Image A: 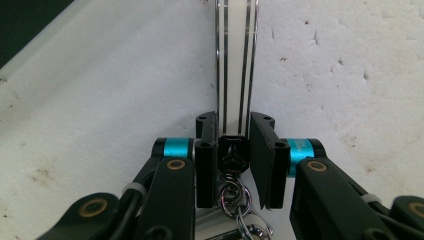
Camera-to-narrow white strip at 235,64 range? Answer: roughly 90 millimetres
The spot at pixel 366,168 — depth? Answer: roughly 109 millimetres
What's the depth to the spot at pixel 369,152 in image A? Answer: roughly 108 millimetres
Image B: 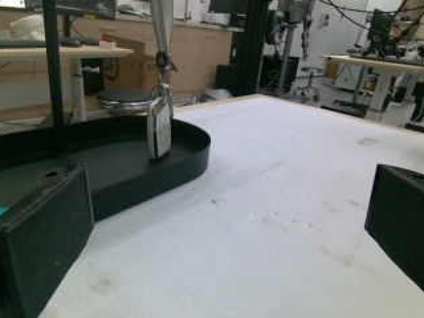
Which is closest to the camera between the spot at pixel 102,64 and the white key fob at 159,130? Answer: the white key fob at 159,130
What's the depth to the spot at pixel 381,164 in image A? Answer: roughly 108 millimetres
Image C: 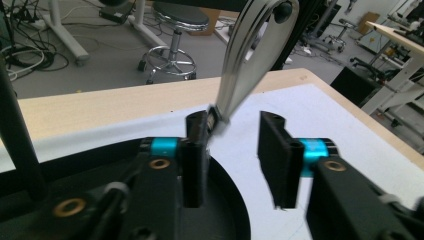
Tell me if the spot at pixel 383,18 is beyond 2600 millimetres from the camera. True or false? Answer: true
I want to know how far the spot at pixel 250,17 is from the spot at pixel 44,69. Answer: roughly 1492 millimetres
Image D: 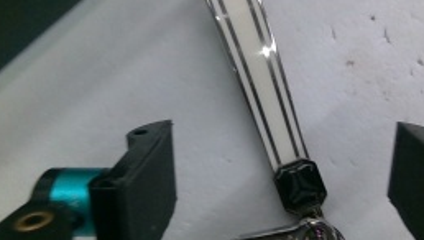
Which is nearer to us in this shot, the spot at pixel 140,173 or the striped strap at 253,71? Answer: the spot at pixel 140,173
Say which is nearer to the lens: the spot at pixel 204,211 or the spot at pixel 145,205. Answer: the spot at pixel 145,205
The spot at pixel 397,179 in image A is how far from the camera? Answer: roughly 108 millimetres
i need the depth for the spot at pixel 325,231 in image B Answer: roughly 251 millimetres
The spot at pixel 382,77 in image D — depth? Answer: roughly 132 millimetres
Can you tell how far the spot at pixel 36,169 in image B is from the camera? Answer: roughly 291 millimetres
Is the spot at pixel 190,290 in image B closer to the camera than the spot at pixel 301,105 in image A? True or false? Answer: false
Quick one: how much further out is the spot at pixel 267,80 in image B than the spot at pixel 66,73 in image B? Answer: roughly 1874 millimetres
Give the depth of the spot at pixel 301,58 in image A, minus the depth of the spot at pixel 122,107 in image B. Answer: -1207 millimetres
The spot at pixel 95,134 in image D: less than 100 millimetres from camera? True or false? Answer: false
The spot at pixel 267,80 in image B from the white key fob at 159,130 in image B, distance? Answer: roughly 3884 millimetres
